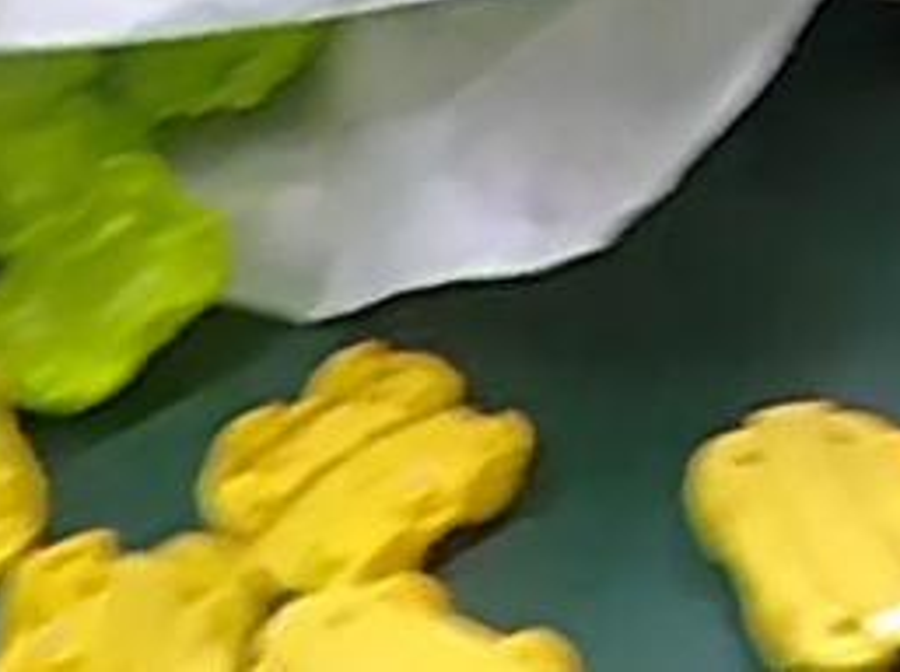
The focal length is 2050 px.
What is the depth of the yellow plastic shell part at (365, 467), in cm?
59.8
